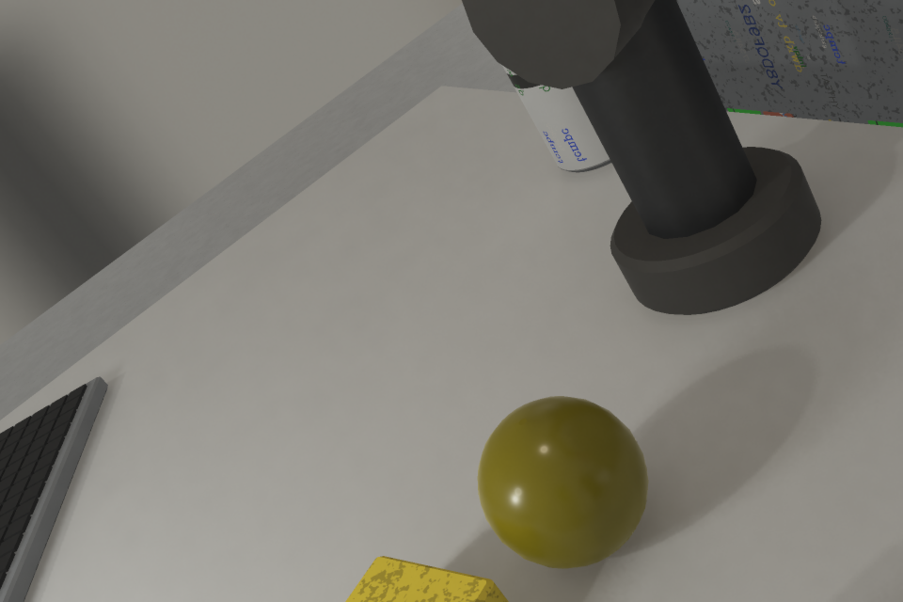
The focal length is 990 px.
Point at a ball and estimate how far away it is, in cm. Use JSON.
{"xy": [562, 482], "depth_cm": 35.8}
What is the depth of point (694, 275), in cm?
46.9
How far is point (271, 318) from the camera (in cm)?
77.6
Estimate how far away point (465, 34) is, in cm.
450.9
